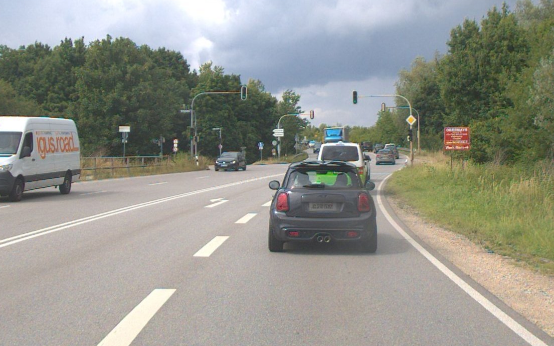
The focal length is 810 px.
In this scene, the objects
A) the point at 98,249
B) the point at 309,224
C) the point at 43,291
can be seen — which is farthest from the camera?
the point at 98,249

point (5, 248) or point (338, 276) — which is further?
point (5, 248)

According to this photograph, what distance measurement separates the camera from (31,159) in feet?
86.3

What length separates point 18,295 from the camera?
892 centimetres

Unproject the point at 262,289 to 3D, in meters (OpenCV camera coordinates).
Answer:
(-0.16, 1.27, 9.31)

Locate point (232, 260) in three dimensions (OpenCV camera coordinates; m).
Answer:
(-0.65, 1.23, 12.00)

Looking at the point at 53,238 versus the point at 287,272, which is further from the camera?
the point at 53,238

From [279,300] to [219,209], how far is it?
1416 centimetres

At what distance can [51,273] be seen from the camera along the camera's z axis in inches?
414

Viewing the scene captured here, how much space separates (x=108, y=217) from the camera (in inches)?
775

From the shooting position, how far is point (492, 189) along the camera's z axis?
25985 millimetres

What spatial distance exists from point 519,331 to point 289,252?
602 centimetres

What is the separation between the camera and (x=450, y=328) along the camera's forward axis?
7378 mm

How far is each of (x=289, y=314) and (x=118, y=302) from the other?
1.86 m

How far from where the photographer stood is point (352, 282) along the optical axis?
392 inches

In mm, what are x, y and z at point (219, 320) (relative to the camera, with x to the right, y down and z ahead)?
(-531, 1306, 7574)

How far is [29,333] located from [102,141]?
5706cm

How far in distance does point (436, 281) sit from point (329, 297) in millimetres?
1746

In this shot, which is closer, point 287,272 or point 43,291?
point 43,291

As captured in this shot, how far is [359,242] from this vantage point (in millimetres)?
12220

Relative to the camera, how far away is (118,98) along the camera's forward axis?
62521mm

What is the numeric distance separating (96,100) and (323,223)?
175ft

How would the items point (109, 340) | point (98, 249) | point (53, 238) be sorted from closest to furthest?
point (109, 340)
point (98, 249)
point (53, 238)
